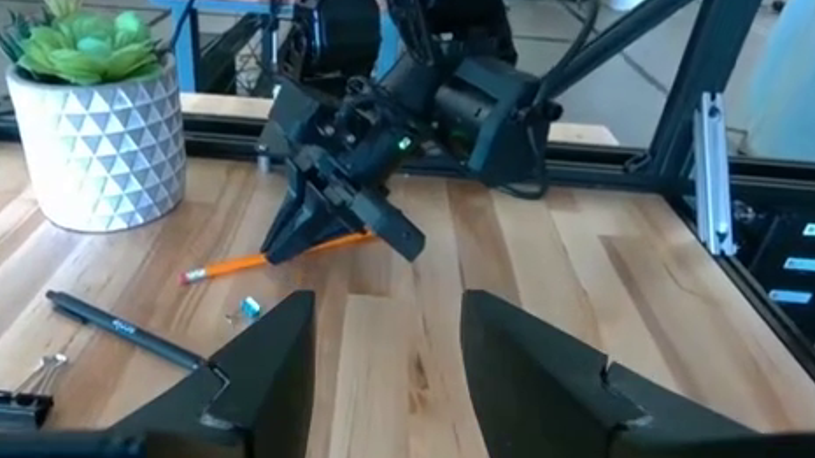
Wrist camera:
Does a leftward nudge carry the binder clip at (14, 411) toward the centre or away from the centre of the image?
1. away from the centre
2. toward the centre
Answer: 1
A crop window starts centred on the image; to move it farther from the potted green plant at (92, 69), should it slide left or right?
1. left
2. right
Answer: 2
